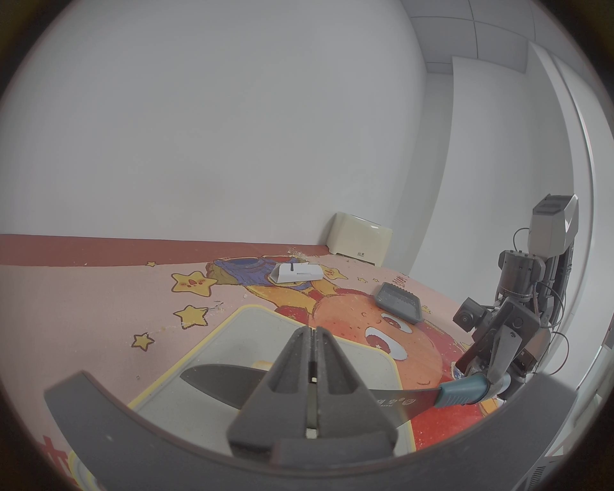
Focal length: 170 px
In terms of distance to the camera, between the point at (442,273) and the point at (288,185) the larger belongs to the point at (442,273).
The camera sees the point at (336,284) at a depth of 14.2 in.
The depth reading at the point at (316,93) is 15.3 in.
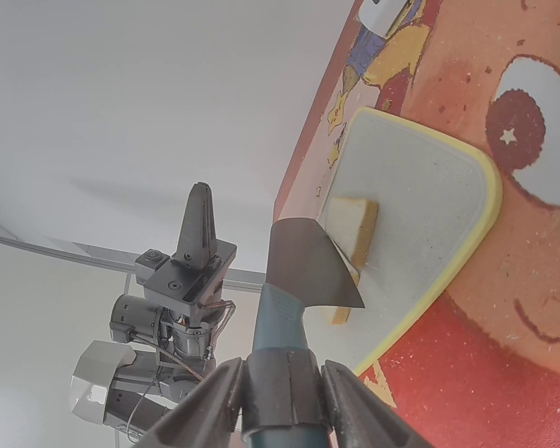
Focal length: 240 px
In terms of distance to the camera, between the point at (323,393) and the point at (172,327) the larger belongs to the point at (172,327).
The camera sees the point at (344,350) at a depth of 6.8 in.
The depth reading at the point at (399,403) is 4.0 in.
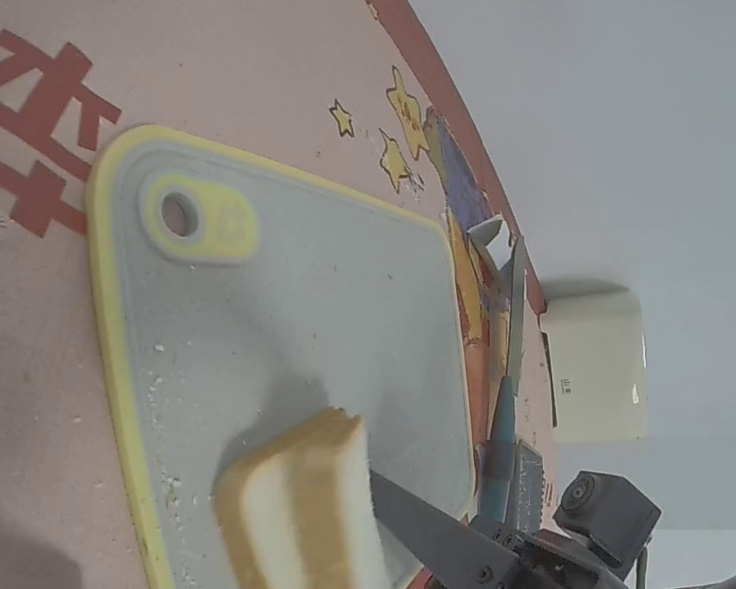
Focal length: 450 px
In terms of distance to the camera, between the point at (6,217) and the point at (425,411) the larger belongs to the point at (425,411).
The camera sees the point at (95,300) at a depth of 3.8 in.
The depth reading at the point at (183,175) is 5.0 in.
